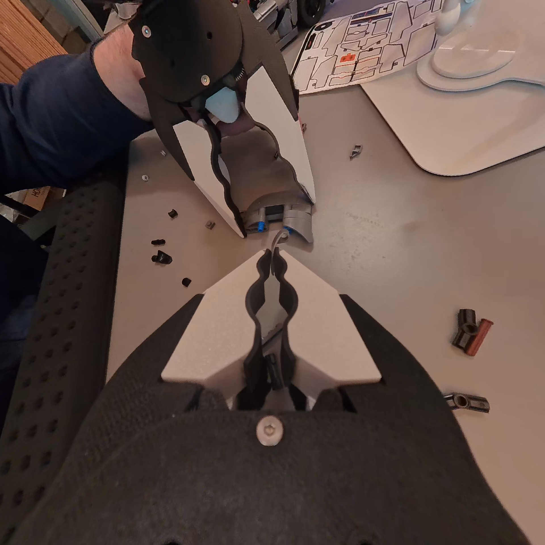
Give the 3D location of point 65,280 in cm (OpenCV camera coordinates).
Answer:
(-23.3, 0.8, 25.8)

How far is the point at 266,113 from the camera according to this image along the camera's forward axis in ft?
0.553

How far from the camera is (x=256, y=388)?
16.9 cm

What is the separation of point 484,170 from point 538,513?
8.04 inches

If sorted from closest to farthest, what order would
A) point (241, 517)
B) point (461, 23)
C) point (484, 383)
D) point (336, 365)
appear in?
point (241, 517) → point (336, 365) → point (484, 383) → point (461, 23)

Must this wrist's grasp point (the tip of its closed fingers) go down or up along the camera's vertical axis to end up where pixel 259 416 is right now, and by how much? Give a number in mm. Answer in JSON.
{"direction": "down", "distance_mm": 47}

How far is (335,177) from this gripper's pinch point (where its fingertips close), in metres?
0.115

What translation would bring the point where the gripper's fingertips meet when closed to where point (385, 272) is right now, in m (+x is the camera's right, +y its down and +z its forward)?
(0.083, 0.015, 0.018)

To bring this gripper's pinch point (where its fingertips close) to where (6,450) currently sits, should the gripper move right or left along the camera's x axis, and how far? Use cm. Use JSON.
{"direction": "left", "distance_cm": 22.7}

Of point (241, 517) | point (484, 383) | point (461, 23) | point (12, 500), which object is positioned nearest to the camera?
point (241, 517)

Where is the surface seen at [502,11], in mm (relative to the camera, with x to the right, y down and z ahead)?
(218, -247, 217)

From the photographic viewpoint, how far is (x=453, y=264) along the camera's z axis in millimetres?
157

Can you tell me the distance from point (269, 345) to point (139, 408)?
0.127 meters

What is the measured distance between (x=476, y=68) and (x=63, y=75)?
0.389 metres

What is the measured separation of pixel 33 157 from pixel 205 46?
0.260m

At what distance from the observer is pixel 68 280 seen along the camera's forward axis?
25.6 cm

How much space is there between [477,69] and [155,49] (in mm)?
256

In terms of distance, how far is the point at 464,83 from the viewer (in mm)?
198

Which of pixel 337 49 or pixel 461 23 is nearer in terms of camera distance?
pixel 461 23

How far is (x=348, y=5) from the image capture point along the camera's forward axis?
315mm

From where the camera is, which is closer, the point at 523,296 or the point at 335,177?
the point at 523,296

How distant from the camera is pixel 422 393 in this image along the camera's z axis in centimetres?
6.0

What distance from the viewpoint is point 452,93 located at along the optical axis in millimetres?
204

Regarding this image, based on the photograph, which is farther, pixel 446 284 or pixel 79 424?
pixel 79 424

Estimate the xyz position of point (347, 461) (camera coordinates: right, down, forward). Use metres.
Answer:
(0.015, 0.037, 0.045)

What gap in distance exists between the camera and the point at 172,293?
22.8 cm

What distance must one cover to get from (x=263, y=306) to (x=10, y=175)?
13.24 inches
